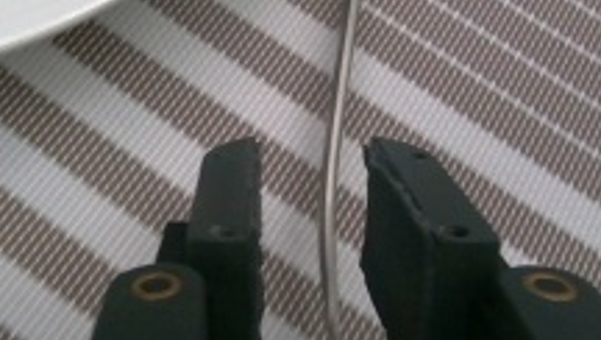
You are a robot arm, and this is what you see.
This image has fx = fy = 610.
- Estimate the distance between the camera and the thin metal utensil handle at <340, 73>.
- 0.151 metres.
- Is the point at <438, 73> out past 0.078 metres from the camera?
- Yes.
- Estimate depth: the striped placemat at <535, 1>.
- 0.171 metres.
- Where along the depth axis is the point at <343, 79>, counting from the camera?
- 0.150 metres.
- Depth estimate for the point at <413, 241>, please.
- 0.081 metres.
